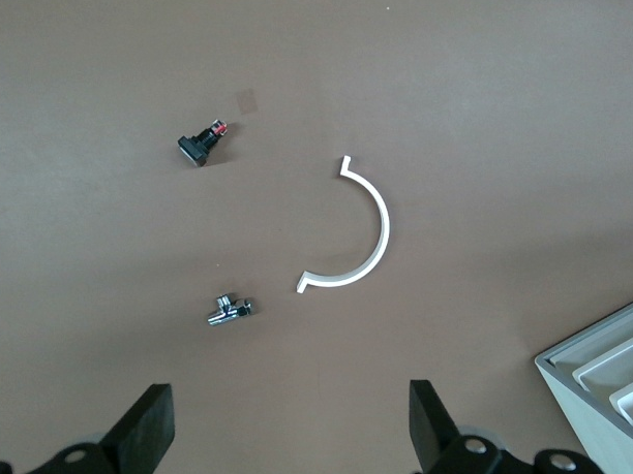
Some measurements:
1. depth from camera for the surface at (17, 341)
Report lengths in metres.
0.58 metres
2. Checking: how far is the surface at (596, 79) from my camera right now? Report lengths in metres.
0.53 metres
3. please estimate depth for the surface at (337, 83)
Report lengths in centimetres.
52 centimetres
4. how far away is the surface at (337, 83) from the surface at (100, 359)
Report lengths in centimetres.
52 centimetres
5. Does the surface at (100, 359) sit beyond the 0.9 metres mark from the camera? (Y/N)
N
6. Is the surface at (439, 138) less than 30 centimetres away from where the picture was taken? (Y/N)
N
